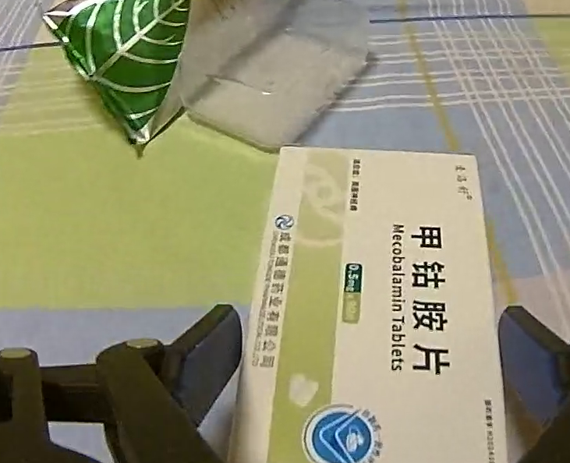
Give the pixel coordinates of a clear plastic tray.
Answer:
(275,75)

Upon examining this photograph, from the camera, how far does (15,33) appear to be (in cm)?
31.7

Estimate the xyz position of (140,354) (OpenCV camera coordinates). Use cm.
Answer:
(-2.7, 2.3, 10.4)

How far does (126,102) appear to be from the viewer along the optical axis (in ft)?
0.800

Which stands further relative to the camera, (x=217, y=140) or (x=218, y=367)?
(x=217, y=140)

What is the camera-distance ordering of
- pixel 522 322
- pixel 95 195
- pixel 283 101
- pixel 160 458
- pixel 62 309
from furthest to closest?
pixel 283 101, pixel 95 195, pixel 62 309, pixel 522 322, pixel 160 458

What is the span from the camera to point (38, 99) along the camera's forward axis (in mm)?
277

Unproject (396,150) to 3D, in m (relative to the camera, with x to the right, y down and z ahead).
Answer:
(0.047, -0.034, 0.241)

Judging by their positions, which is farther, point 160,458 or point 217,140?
point 217,140

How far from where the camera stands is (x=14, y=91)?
0.282 metres

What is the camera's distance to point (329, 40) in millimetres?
292

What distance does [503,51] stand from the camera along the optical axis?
281 mm

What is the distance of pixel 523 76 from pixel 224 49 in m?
0.151

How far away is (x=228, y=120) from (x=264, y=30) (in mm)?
66

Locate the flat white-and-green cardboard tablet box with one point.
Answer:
(377, 292)

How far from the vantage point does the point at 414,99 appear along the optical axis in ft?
0.857

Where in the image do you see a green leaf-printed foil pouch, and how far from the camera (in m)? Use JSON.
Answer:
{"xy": [127, 51], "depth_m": 0.238}

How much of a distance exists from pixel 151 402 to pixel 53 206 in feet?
0.556

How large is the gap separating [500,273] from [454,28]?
0.160 metres

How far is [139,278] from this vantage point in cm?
20.8
